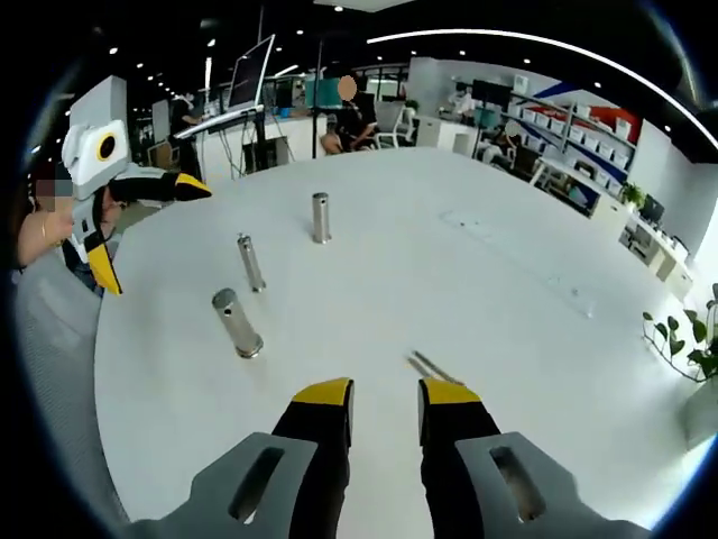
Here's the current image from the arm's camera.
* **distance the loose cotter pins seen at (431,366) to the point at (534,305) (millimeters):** 167
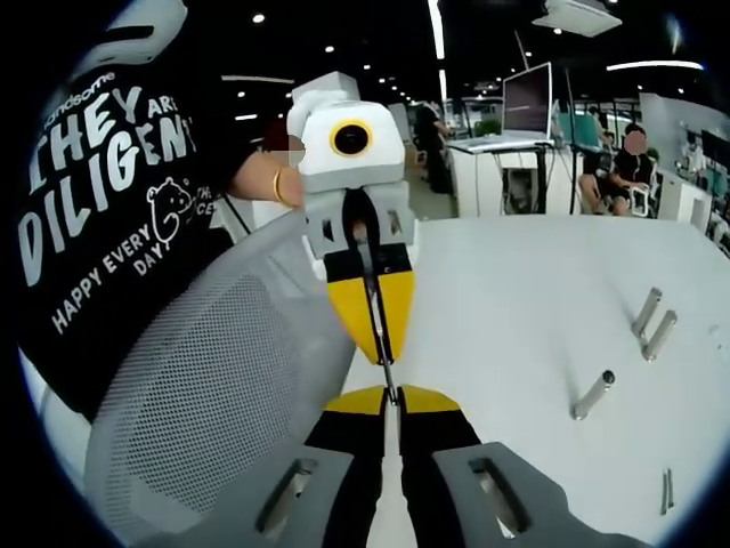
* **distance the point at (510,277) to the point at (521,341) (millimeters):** 124
